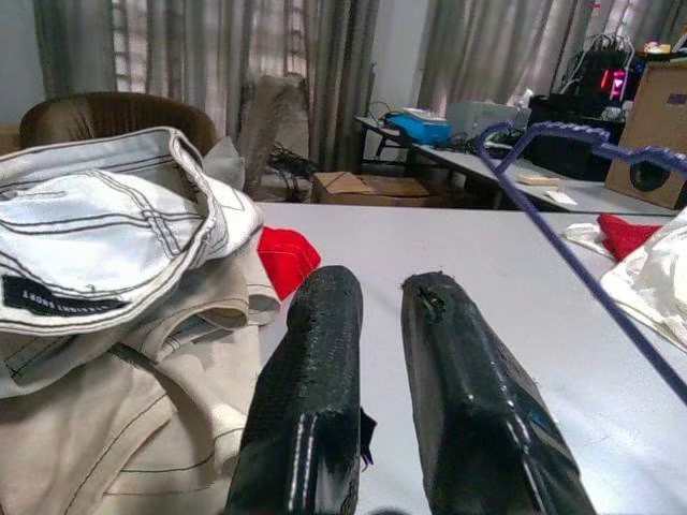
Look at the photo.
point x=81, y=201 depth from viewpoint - 26.3 centimetres
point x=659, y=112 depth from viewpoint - 103.0 centimetres
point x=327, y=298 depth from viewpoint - 8.2 centimetres
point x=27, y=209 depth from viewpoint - 23.5 centimetres
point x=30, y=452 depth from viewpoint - 20.8 centimetres
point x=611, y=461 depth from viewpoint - 29.2 centimetres
